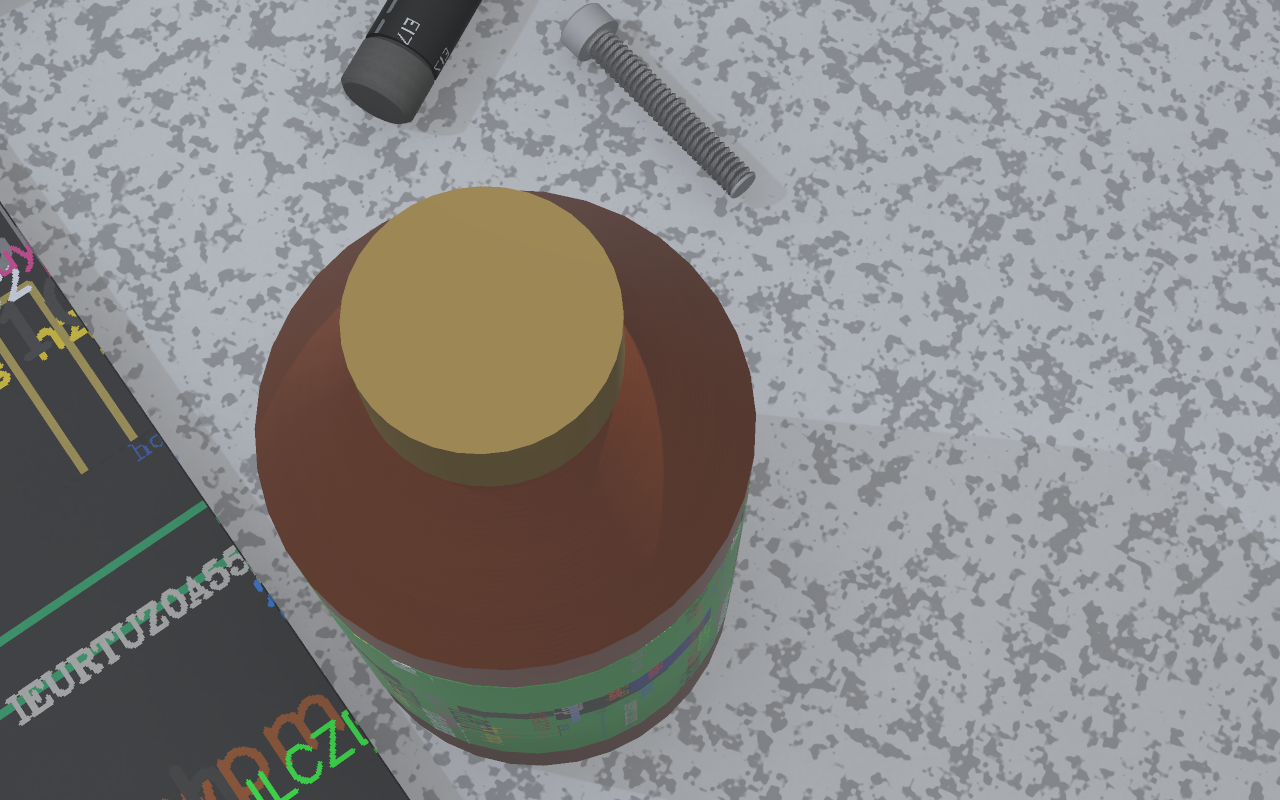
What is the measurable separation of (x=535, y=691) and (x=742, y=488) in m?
0.038

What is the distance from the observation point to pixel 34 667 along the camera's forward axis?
324 mm

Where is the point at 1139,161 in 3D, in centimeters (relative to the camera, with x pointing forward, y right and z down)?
(36.1, 8.6, -4.1)

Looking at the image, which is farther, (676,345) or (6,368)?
(6,368)

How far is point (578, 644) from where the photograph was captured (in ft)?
0.810

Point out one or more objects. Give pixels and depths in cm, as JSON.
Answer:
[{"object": "bottle", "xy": [514, 467], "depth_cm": 22.3}]

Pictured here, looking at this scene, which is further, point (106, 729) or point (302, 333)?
point (106, 729)

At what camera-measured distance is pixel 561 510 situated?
0.771ft

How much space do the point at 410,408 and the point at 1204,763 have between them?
0.169 metres

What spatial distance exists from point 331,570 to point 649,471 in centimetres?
4.0

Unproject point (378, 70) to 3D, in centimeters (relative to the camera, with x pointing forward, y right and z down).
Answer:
(35.1, -4.4, -5.5)

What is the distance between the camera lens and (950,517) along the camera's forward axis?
342mm

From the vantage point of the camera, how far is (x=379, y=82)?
0.351 metres

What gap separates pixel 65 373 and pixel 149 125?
0.051 meters

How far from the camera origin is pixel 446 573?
0.786 ft

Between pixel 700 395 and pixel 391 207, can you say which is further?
pixel 391 207

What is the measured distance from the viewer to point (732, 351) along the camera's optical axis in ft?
0.844

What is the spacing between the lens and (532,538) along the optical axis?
23.6 cm
